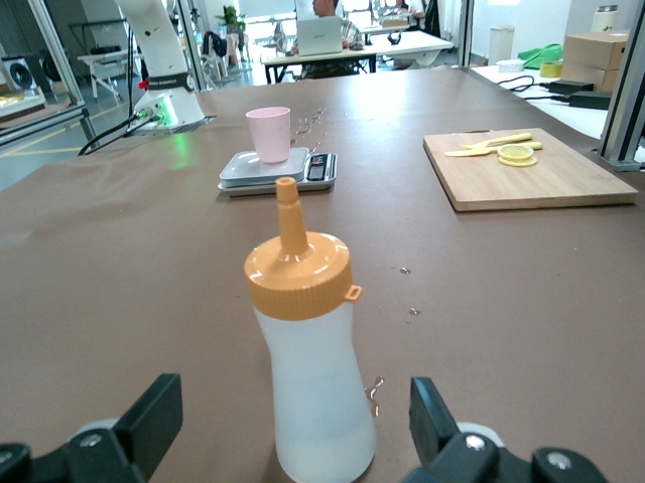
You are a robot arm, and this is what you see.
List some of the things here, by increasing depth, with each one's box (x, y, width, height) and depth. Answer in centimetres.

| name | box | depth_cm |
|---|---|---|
| squeeze bottle | [245, 177, 131, 306] | 17.5 |
| wooden cutting board | [424, 129, 213, 82] | 57.9 |
| pink plastic cup | [246, 107, 44, 56] | 64.6 |
| lemon slice | [497, 144, 40, 23] | 65.0 |
| digital kitchen scale | [218, 148, 119, 48] | 65.9 |
| black power adapter | [568, 92, 44, 18] | 96.3 |
| cardboard box | [563, 30, 66, 40] | 107.3 |
| cardboard box | [560, 61, 59, 32] | 108.4 |
| black power adapter | [540, 79, 54, 16] | 111.7 |
| yellow tape roll | [540, 62, 22, 15] | 133.0 |
| green cloth | [518, 44, 44, 25] | 149.3 |
| silver laptop | [296, 16, 47, 40] | 278.5 |

